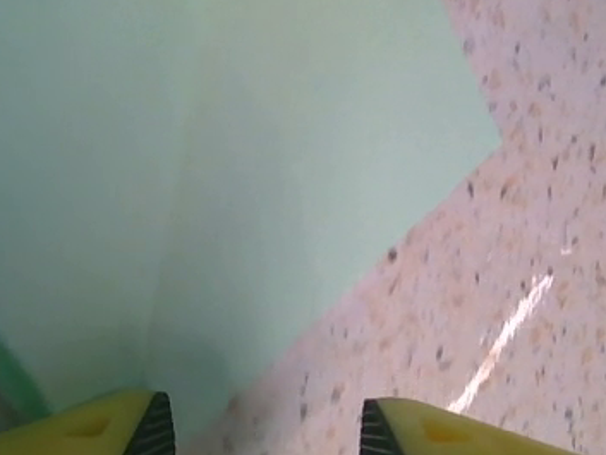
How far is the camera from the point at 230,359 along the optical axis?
102 millimetres

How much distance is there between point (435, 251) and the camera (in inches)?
4.87

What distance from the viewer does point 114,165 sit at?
89 mm

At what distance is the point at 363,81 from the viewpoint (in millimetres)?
111

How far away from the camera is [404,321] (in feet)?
0.397

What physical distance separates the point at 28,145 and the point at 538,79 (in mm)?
100

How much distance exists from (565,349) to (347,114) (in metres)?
0.076

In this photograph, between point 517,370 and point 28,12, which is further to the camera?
point 517,370

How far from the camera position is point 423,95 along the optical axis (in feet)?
0.390

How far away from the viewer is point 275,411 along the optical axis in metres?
0.107

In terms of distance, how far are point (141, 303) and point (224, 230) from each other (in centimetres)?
1.6

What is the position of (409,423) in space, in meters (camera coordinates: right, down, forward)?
(0.012, 0.023, 0.081)

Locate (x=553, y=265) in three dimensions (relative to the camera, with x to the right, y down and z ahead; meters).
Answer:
(0.052, 0.008, 0.143)

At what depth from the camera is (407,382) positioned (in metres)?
0.123

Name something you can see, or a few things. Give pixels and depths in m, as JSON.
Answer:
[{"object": "paper", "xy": [136, 62], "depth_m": 0.089}]

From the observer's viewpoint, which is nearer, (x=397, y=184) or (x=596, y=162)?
(x=397, y=184)

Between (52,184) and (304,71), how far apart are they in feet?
0.141
